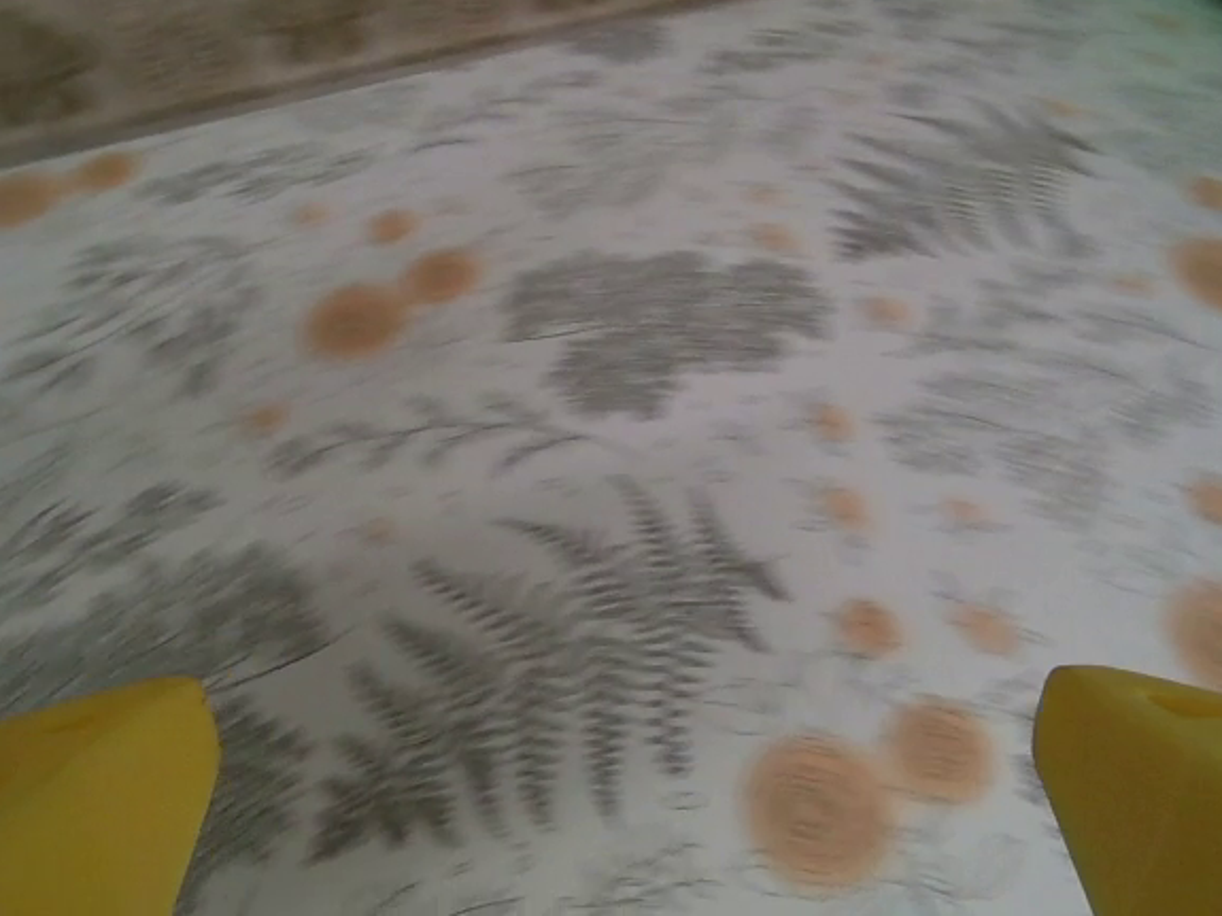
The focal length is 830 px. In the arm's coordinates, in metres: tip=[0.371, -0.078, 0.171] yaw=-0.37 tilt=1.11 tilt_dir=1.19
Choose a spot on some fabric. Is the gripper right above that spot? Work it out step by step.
Fabric: at (623, 443)
Going straight down, the gripper lands at: (618, 898)
Offset right in the image ≈ 0.004 m
Offset up in the image ≈ 0.141 m
Image right, in the arm's axes = (cos(yaw), sin(yaw)) = (cos(-0.37), sin(-0.37)) = (0.932, -0.362)
Image up, in the arm's axes = (-sin(yaw), cos(yaw)) = (0.362, 0.932)
Move = offset right * image right + offset up * image up = 0.004 * (0.932, -0.362) + 0.141 * (0.362, 0.932) = (0.055, 0.130) m
New position = tip + move = (0.371, -0.078) + (0.055, 0.130) = (0.426, 0.052) m
Length of the move = sqrt(0.055^2 + 0.130^2) = 0.141 m
Lined up (within 0.02 m)? 0.141 >= 0.02, so no
